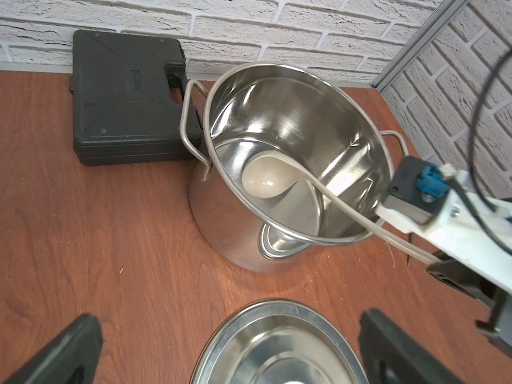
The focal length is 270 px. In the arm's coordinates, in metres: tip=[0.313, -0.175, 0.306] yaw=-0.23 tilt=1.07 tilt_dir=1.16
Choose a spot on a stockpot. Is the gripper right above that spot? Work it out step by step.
Stockpot: pixel (291, 112)
Going straight down, the gripper lands at: (155, 344)
Offset right in the picture ~ 0.169 m
Offset up in the picture ~ 0.308 m
Picture right, in the arm's axes = (cos(yaw), sin(yaw)) = (cos(-0.23), sin(-0.23)) = (0.974, -0.228)
Picture up, in the arm's axes = (-sin(yaw), cos(yaw)) = (0.228, 0.974)
Move = offset right * picture right + offset up * picture up = 0.169 * (0.974, -0.228) + 0.308 * (0.228, 0.974) = (0.235, 0.261) m
Goal = tip + move = (0.313, -0.175) + (0.235, 0.261) = (0.548, 0.086) m
Distance to move = sqrt(0.235**2 + 0.261**2) = 0.351 m
Lined up (within 0.02 m)? 0.351 >= 0.02, so no
